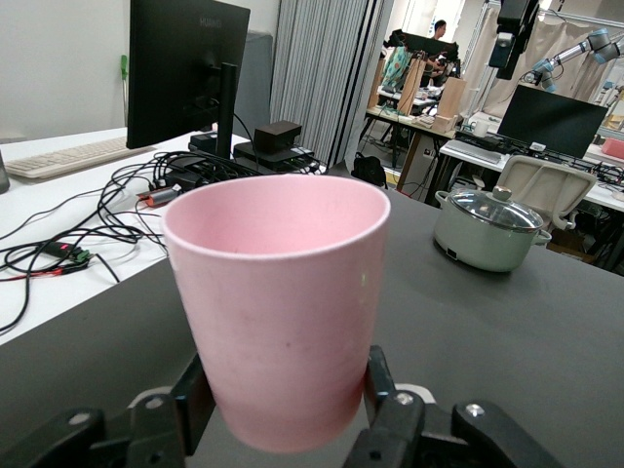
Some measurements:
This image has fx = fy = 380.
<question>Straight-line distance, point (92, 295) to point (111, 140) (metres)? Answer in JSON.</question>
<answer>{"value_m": 0.755}</answer>
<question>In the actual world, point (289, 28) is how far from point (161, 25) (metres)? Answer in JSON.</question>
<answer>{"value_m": 1.869}</answer>
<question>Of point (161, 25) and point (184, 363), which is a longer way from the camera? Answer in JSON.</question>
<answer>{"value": "point (161, 25)"}</answer>
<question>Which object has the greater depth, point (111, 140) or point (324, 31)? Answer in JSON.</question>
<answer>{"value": "point (324, 31)"}</answer>
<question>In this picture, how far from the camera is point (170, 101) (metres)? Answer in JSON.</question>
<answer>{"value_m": 0.873}</answer>
